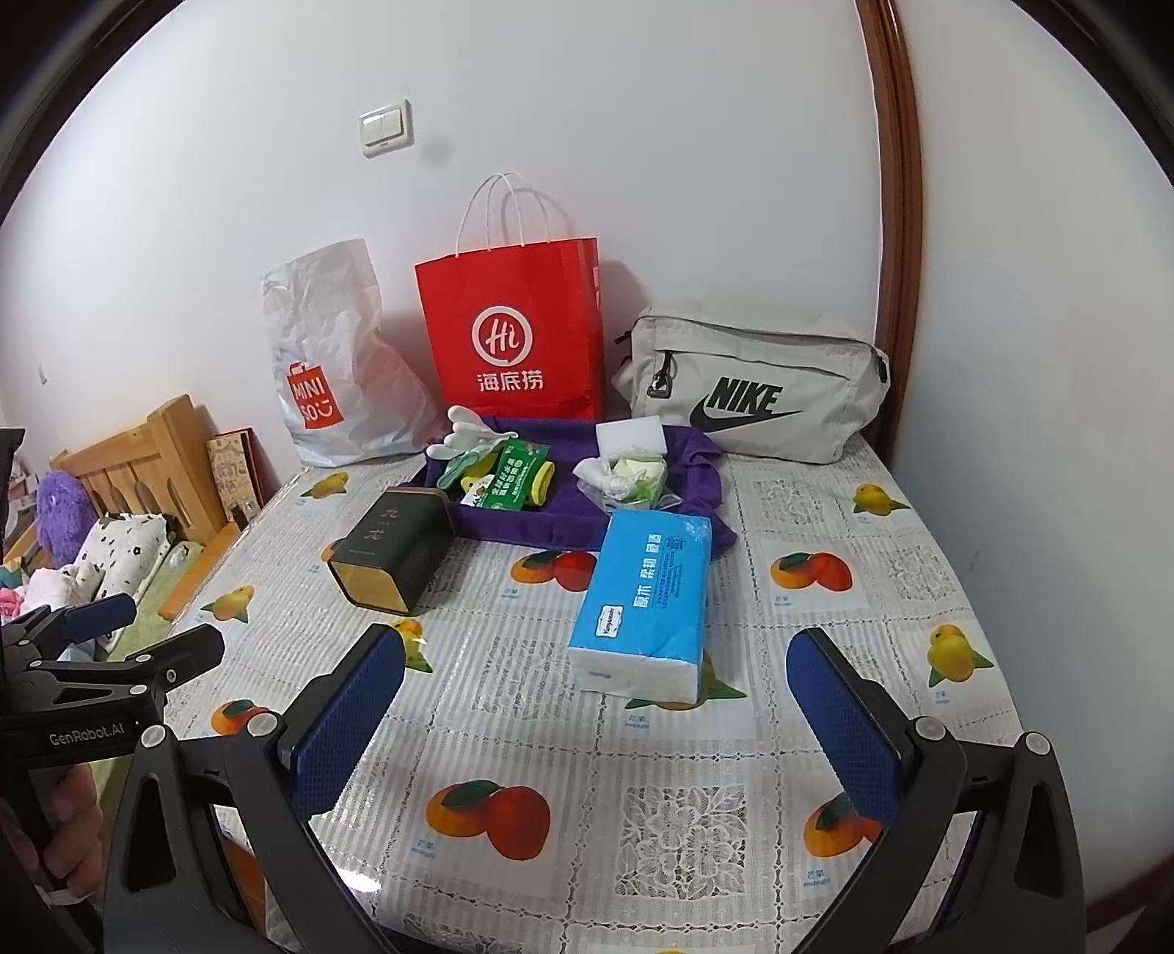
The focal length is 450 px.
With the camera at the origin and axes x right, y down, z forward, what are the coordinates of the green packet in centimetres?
[-9.9, -2.4, 50.8]
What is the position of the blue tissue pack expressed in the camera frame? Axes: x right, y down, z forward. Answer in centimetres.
[3.5, 6.9, 31.2]
